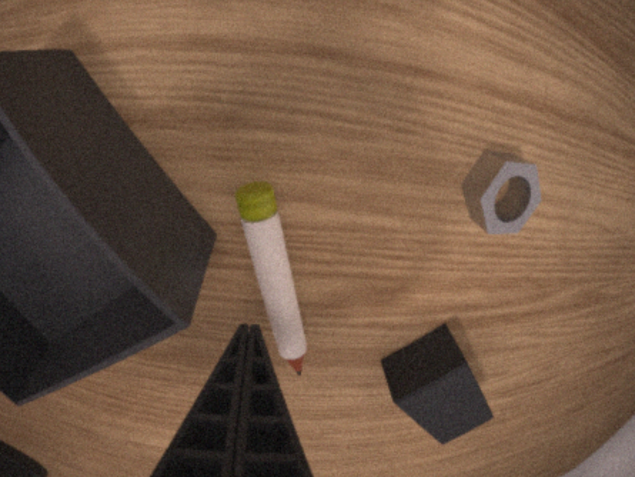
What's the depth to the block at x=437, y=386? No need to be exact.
123 mm.
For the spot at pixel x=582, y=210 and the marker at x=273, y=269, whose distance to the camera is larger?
The spot at pixel x=582, y=210.
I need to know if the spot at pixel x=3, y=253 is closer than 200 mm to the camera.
Yes.
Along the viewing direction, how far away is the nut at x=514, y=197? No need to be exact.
108 mm.
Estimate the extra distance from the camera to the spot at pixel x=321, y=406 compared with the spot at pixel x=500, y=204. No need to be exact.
51 mm.
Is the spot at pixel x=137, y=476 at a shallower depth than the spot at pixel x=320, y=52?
No.
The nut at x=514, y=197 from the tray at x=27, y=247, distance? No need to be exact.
191 mm.
